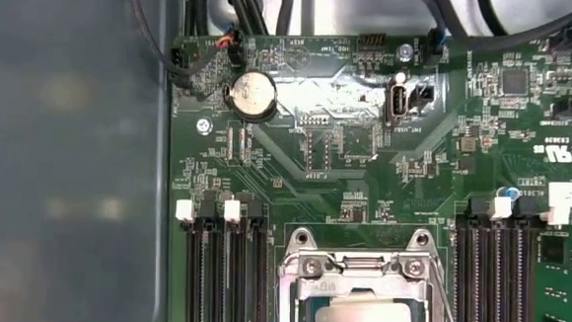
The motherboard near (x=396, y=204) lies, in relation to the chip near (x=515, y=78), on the left side of it in the image.
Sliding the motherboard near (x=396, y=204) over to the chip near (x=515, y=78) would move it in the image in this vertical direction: up.
